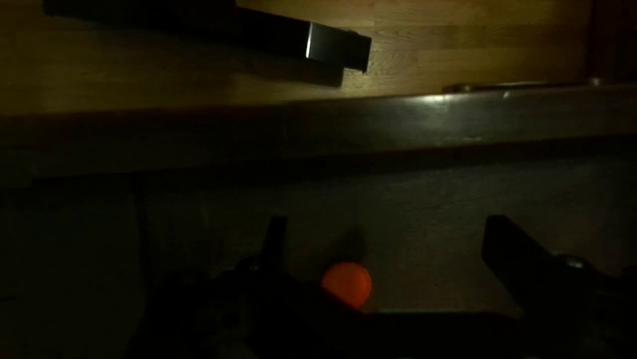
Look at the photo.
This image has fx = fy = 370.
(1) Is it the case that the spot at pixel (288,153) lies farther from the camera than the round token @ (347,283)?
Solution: no
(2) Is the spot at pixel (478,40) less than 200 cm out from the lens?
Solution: yes
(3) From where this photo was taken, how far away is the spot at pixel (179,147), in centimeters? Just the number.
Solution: 13.2
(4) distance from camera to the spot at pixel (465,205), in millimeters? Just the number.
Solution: 248
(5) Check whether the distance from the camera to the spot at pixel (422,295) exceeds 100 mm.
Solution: yes
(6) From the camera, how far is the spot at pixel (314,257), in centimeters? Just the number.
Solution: 23.8
